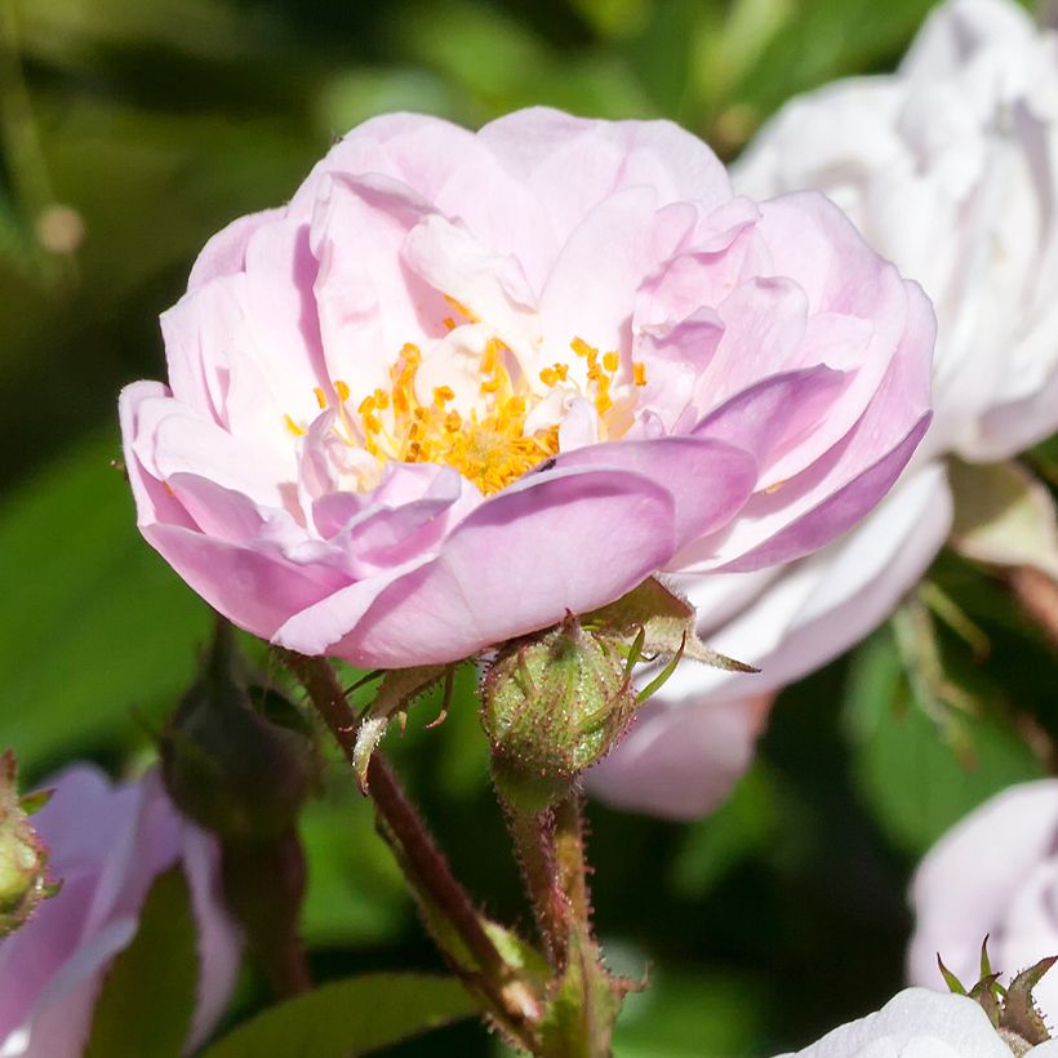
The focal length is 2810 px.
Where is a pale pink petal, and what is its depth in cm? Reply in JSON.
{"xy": [520, 569], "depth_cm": 20.9}
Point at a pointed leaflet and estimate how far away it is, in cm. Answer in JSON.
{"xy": [661, 625], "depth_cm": 22.4}
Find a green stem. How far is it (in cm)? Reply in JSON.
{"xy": [426, 862], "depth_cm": 23.5}
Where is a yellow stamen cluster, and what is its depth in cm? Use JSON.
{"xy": [472, 432], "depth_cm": 25.1}
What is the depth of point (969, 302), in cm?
29.6
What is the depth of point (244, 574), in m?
0.21
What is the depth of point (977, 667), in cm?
34.5
